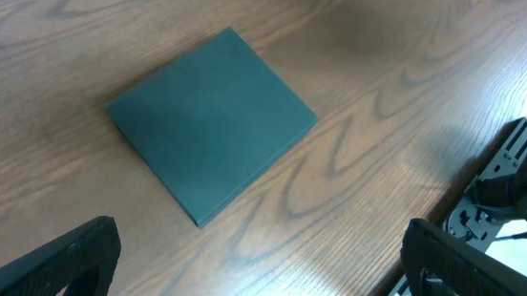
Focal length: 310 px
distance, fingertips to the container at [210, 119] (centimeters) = 29.7
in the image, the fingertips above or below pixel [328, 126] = below
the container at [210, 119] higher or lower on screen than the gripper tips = higher
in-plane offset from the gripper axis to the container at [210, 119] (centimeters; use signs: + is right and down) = [-5.8, 9.1]
